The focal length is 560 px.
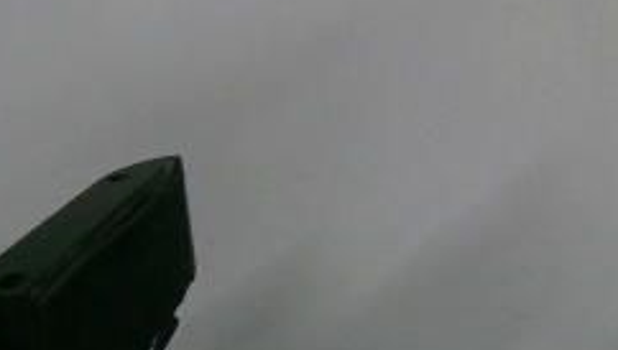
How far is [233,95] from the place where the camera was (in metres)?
0.155

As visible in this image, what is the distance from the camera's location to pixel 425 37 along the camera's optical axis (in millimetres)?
162

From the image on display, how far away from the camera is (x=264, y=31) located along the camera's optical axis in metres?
0.166

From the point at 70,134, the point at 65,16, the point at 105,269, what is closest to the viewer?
the point at 105,269

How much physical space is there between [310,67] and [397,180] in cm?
4.3

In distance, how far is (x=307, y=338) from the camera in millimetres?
122

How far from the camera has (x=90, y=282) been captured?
0.070 metres

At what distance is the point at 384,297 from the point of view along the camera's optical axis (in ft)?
0.409

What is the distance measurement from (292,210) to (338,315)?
0.028 m

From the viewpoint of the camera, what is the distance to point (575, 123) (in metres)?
0.145

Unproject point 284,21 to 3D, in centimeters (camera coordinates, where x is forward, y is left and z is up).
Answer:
(16.7, 0.7, 4.6)

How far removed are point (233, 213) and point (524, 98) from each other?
3.35 inches

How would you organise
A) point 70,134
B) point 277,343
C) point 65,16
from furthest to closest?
point 65,16 > point 70,134 > point 277,343

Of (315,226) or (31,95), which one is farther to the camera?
(31,95)

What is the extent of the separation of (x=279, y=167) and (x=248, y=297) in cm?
3.3

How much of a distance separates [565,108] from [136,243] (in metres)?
0.120

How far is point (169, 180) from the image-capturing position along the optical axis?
8.7 cm

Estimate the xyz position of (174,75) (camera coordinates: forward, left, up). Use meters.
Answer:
(0.159, 0.037, 0.028)

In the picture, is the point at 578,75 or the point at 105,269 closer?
the point at 105,269

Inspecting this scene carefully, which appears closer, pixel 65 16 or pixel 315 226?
pixel 315 226

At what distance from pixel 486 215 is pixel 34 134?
0.381 feet

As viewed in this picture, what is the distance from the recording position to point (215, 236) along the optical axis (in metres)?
0.135

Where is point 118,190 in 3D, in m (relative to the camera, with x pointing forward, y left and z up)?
(0.082, 0.026, -0.002)
